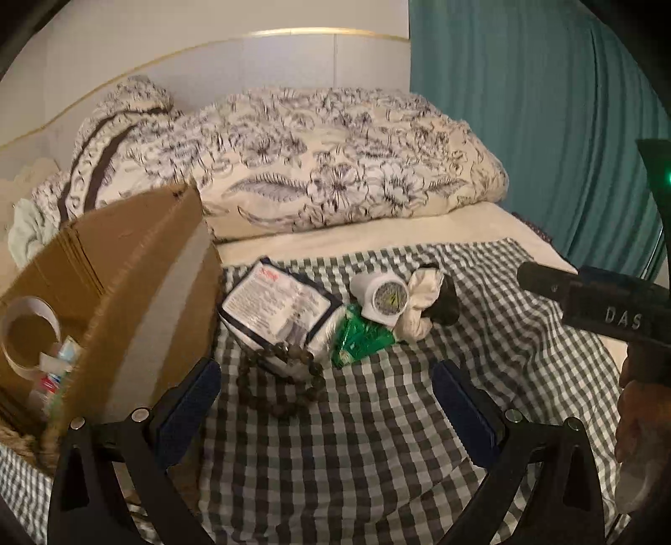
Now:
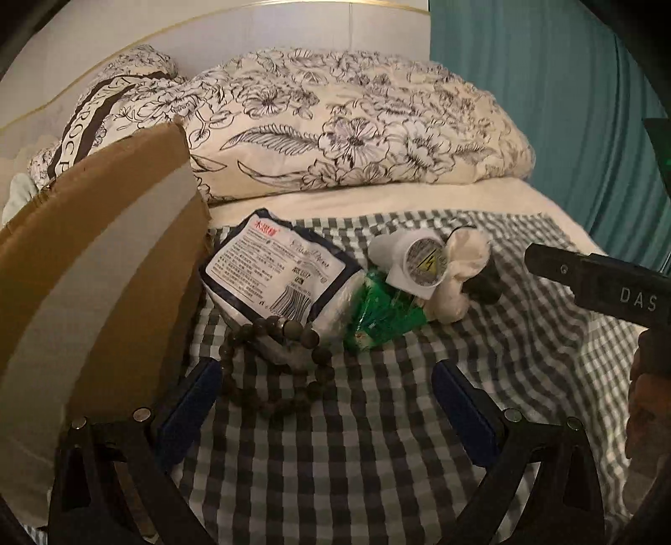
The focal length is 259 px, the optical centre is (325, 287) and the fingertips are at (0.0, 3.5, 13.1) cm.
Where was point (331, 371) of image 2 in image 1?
[323, 381]
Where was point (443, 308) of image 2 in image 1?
[406, 331]
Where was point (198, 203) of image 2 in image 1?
[212, 252]
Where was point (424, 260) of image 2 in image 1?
[388, 297]
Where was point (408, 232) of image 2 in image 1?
[378, 276]
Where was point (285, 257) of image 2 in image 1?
[285, 297]
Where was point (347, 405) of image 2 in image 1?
[335, 404]
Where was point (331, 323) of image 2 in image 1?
[321, 345]
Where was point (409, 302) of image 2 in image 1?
[380, 328]
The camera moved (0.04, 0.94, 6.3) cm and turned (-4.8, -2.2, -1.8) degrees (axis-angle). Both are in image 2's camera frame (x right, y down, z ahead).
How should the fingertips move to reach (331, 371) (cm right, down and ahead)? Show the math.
Match in image 1: (323, 381)
Lens distortion: too large to triangulate
Depth by eye ~ 16.6 cm
Right of the camera ~ 0.4 cm
Down from the camera ~ 5.6 cm
From the fingertips = (right, down, depth) - fingertips = (0.4, 5.6, 16.6) - (0.0, 3.5, 13.1) = (0.4, 2.1, 3.5) cm
Would closing now pinch that exact spot? no
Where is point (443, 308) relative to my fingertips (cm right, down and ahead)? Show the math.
Match in image 1: (406, 331)
Lens distortion: too large to triangulate
Depth by eye ~ 17.5 cm
Right of the camera ~ 8.7 cm
Down from the camera ~ 1.6 cm
From the fingertips = (right, down, depth) - fingertips = (8.7, 1.6, 17.5) - (0.0, 3.5, 13.1) = (8.7, -1.9, 4.4) cm
Would closing now pinch that exact spot? no
